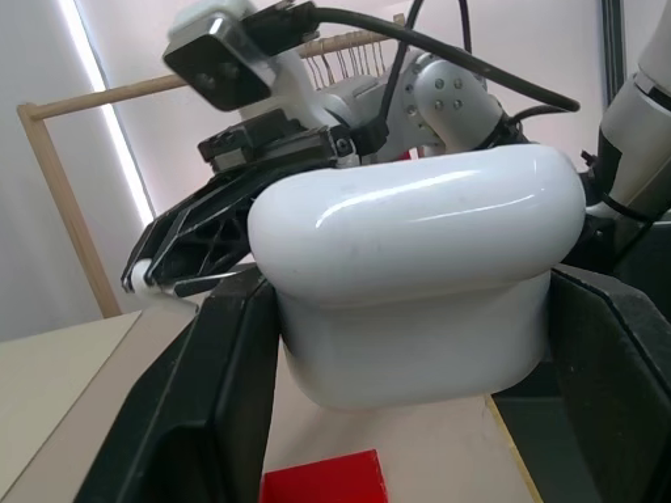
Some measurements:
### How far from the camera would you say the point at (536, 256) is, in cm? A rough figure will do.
8

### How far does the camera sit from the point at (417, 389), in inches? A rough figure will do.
4

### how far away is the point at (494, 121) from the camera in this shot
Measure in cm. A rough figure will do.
32

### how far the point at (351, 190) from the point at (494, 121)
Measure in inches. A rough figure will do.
11

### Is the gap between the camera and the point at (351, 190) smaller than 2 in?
no

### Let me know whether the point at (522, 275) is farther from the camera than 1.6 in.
yes

